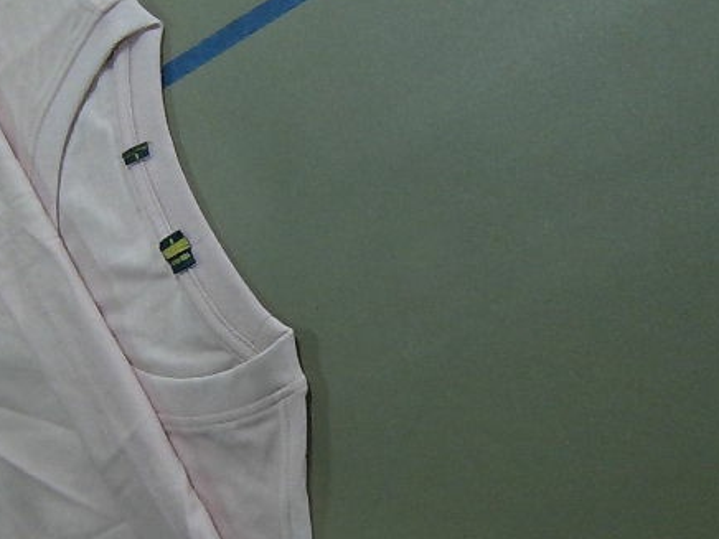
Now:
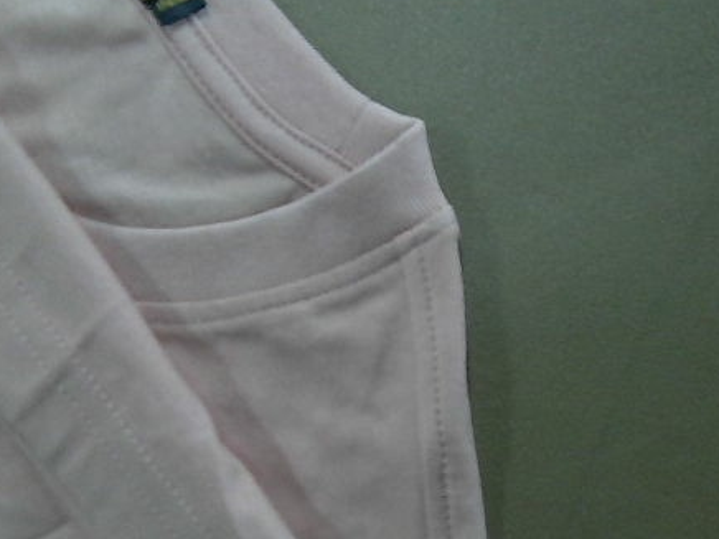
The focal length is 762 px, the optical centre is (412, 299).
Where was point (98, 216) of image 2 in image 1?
[143, 368]
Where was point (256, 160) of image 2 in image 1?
[216, 344]
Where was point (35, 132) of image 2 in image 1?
[118, 323]
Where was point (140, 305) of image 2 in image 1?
[159, 416]
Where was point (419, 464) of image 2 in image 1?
[281, 510]
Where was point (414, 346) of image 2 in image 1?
[282, 449]
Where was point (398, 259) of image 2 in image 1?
[276, 403]
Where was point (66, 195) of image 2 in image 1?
[129, 357]
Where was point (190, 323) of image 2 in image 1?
[182, 427]
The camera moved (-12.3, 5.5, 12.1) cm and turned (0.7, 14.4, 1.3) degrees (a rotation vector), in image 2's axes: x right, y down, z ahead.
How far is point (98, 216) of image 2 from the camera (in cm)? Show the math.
In image 1: (143, 368)
Lens distortion: small
Corrected for the turn = (143, 368) rotated by (-0.7, -14.4, -1.3) degrees = (-97, 397)
Parallax in x = -97 − 98 = -195 px
Pixels from centre = -97 − 412 = -509 px
Depth = (focal length × move right − pixels from centre × move ahead) / parallax = (762 × (-12.3) − (-509) × 12.1) / (-195) = (-9372.6 − (-6158.9)) / (-195) = -3213.7 / (-195) = 16.5 cm
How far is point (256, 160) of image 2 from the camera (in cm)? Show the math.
In image 1: (216, 344)
Lens distortion: small
Corrected for the turn = (216, 344) rotated by (-0.7, -14.4, -1.3) degrees = (-6, 366)
Parallax in x = -6 − 256 = -262 px
Pixels from centre = -6 − 412 = -418 px
Depth = (focal length × move right − pixels from centre × move ahead) / parallax = (762 × (-12.3) − (-418) × 12.1) / (-262) = (-9372.6 − (-5057.8)) / (-262) = -4314.8 / (-262) = 16.5 cm
